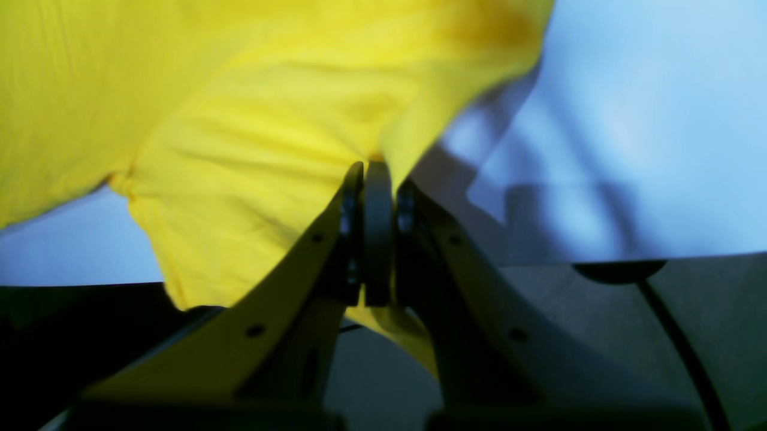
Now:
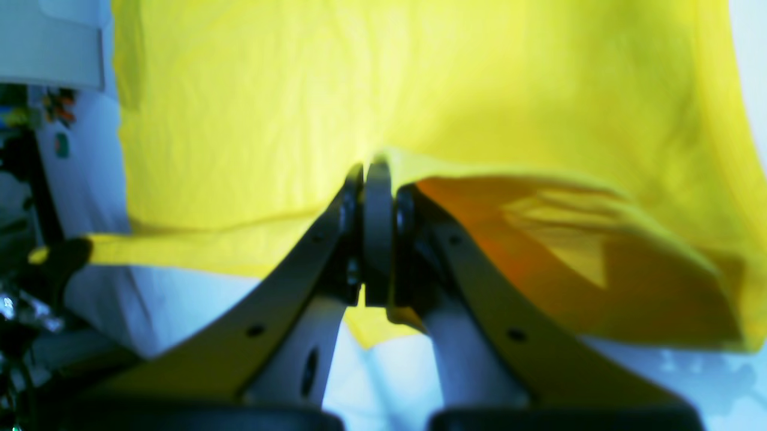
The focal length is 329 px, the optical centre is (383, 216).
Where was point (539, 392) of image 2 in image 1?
on the gripper
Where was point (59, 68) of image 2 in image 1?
out of view
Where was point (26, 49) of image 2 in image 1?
out of view
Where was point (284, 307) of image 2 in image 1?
on the gripper
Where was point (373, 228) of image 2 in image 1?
moved
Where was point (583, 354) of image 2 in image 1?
on the gripper
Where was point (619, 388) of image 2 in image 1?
on the gripper
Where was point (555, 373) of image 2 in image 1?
on the gripper
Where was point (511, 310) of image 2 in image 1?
on the gripper
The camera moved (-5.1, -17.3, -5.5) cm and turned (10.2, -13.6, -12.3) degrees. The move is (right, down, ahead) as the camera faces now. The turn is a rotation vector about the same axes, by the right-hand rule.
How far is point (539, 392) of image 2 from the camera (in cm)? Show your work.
In image 1: it moves with the camera, so can't triangulate
Depth by eye ≈ 4.5 cm
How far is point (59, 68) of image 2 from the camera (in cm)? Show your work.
In image 1: out of view, so can't triangulate
Depth by eye ≈ 47.6 cm
